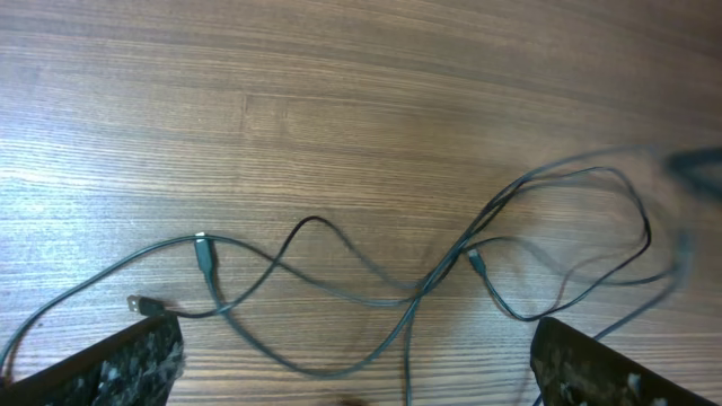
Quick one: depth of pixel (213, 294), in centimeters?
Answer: 29.4
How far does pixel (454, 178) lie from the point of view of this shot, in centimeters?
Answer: 37.3
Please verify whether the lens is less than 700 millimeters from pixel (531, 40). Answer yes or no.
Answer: Yes
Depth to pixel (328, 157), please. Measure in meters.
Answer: 0.344
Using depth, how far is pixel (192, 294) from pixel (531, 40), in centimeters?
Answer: 46.4
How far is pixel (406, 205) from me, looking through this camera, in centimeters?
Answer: 35.3
